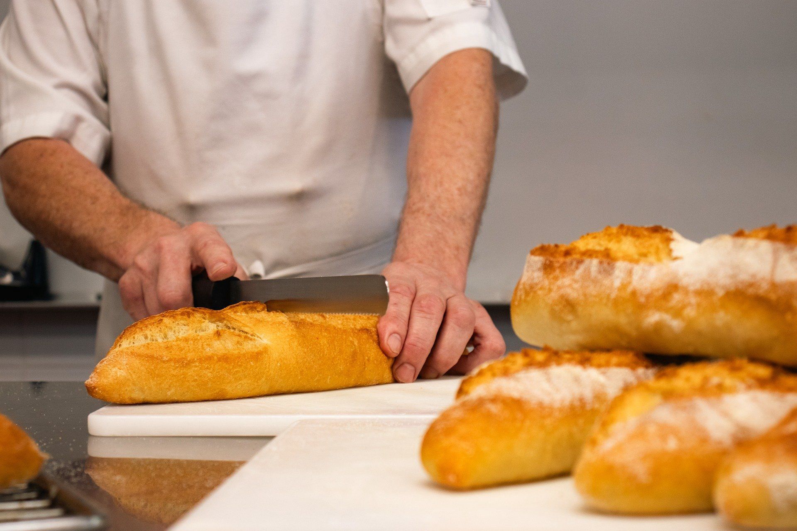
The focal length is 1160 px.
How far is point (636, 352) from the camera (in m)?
0.825
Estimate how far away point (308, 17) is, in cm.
163.6
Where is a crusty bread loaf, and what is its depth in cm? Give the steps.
Location: (239, 355)
Endpoints: (96, 367), (378, 345)
Size in pixels = √((378 - 96)² + (367 - 345)²) = 283 px
Real size ≈ 26.9 cm
Depth = focal length · real size / size in pixels = 1160 · 26.9 / 283 = 110.3 cm
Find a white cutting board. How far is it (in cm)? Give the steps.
Location: (273, 412)
Endpoints: (89, 427), (452, 395)
Size in pixels = √((452 - 89)² + (427 - 395)²) = 364 px
Real size ≈ 31.8 cm
Depth = focal length · real size / size in pixels = 1160 · 31.8 / 364 = 101.3 cm
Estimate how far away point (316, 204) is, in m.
1.653
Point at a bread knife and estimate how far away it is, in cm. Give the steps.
Location: (297, 294)
Endpoints: (194, 292), (387, 295)
Size in pixels = √((387 - 194)² + (295 - 292)²) = 193 px
Real size ≈ 19.7 cm
Depth = focal length · real size / size in pixels = 1160 · 19.7 / 193 = 118.4 cm
